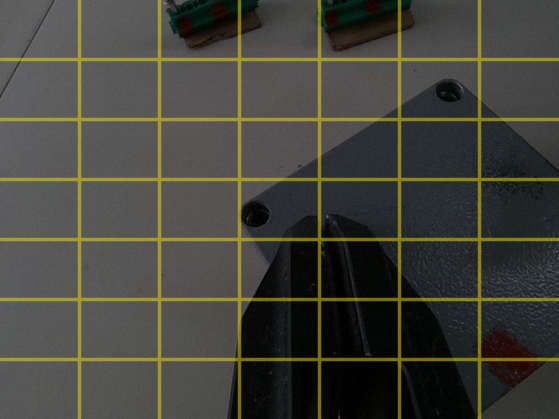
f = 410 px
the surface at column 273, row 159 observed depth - 18.1 centimeters
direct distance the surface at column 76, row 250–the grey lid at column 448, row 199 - 15.0 centimeters
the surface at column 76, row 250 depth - 17.5 centimeters
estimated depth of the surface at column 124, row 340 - 15.7 centimeters
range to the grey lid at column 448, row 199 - 10.5 centimeters
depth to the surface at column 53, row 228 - 18.0 centimeters
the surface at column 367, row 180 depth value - 11.0 centimeters
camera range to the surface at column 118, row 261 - 17.0 centimeters
